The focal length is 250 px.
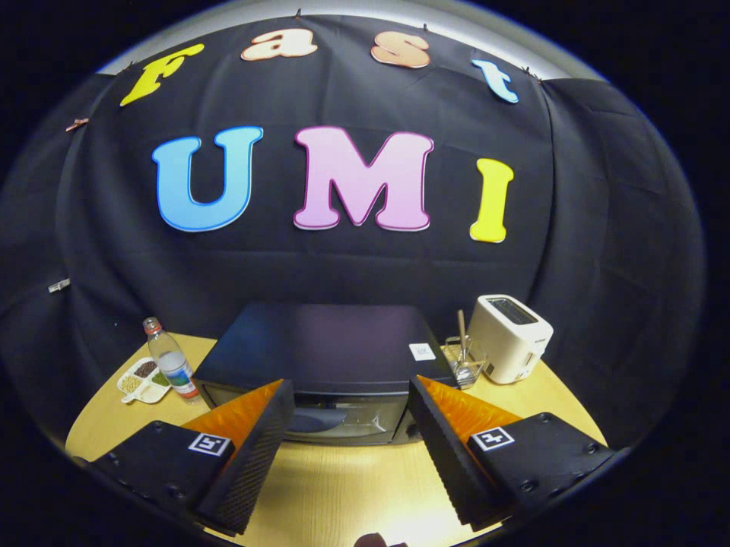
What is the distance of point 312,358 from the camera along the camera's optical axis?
0.936 ft

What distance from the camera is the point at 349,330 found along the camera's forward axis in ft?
1.160

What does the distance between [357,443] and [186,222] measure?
2.253 feet

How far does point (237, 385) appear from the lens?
0.723ft

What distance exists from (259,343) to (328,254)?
1.197 feet

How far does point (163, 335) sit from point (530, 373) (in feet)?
2.329

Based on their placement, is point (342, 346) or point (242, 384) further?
point (342, 346)

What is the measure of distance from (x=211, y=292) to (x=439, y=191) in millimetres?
699

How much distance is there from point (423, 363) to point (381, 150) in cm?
56.1

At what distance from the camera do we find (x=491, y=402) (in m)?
0.377

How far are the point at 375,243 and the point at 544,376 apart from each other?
0.578m

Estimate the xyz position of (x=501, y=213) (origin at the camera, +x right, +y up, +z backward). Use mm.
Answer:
(425, 215, -673)

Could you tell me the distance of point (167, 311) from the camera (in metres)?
0.589

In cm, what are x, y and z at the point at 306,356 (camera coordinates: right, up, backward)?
(-7.1, -11.8, -28.6)

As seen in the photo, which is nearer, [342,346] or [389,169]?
[342,346]

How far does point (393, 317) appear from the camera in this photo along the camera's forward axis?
395mm

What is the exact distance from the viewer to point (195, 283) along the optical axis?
583 mm

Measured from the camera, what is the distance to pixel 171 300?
22.89 inches

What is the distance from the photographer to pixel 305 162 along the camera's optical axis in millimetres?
541

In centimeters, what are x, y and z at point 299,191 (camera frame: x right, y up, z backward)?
(-15.6, 23.0, -56.4)

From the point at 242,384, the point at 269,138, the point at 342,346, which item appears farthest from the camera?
the point at 269,138

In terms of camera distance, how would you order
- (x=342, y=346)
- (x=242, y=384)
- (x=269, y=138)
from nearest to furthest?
1. (x=242, y=384)
2. (x=342, y=346)
3. (x=269, y=138)

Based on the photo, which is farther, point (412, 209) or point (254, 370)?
point (412, 209)
